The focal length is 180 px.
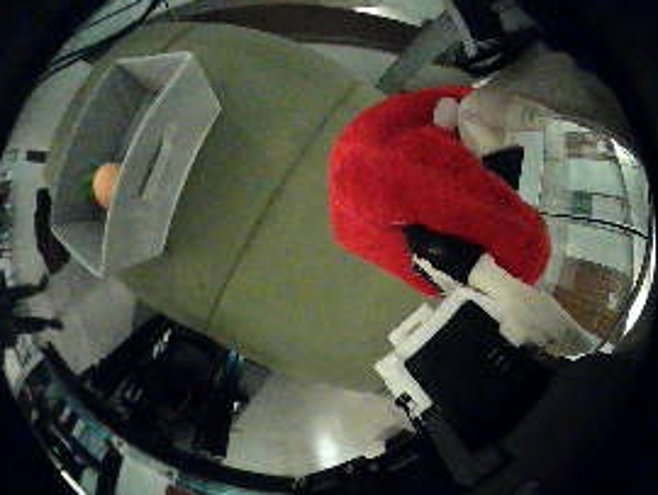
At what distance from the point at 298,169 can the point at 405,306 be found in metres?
0.419

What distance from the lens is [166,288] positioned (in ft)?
1.041

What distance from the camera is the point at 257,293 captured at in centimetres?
36.6

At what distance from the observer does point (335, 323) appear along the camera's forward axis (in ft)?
1.359

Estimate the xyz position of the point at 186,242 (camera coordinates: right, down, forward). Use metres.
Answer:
(-0.293, -0.014, 0.318)

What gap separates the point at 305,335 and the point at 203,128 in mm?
489

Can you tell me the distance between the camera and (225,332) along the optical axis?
36.2 centimetres

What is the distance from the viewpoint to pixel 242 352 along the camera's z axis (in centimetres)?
37.7

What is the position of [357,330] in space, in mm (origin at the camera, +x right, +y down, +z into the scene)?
(72, 206, 431)

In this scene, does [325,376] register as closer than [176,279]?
No

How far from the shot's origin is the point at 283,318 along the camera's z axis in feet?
1.265

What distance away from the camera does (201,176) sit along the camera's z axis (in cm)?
30.9

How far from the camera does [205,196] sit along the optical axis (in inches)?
12.49

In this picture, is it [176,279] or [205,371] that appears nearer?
[176,279]

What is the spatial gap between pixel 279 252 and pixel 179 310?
0.920 ft

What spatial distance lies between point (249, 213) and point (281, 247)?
0.306 ft

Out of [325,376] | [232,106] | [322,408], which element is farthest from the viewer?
[322,408]

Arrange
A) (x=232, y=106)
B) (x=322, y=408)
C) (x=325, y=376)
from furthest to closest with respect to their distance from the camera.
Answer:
(x=322, y=408)
(x=325, y=376)
(x=232, y=106)

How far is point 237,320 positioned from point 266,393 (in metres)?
0.919

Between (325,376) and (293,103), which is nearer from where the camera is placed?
(293,103)

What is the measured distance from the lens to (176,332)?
420mm

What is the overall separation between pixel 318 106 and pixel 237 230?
1.039 ft

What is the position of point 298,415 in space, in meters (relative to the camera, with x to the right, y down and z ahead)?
(-0.198, 1.170, 0.966)
